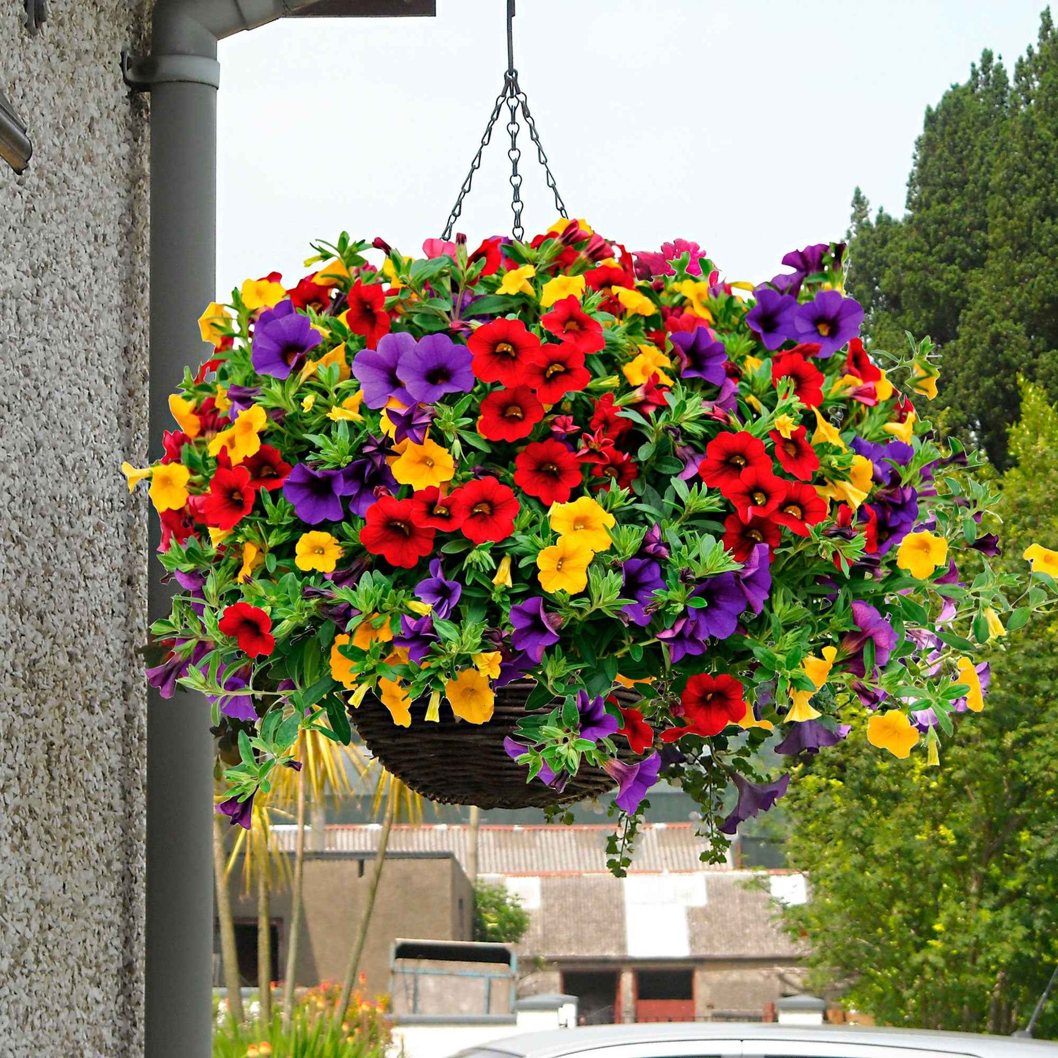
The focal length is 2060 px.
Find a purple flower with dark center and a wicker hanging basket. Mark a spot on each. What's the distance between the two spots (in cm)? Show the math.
Purple flower with dark center: at (810, 738), depth ≈ 153.7 cm
Wicker hanging basket: at (472, 755), depth ≈ 147.0 cm
Offset in the image plane ≈ 25.1 cm
Depth offset = 153.7 - 147.0 = 6.7 cm
Straight-line distance = √(offset in the image plane² + depth offset²) = √(25.1² + 6.7²) = 26.0 cm
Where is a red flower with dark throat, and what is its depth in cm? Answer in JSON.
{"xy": [396, 532], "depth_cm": 138.4}
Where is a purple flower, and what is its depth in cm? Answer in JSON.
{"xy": [282, 341], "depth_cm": 144.3}
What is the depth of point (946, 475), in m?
1.555
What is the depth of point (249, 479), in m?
1.412
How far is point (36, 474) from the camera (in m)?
1.606
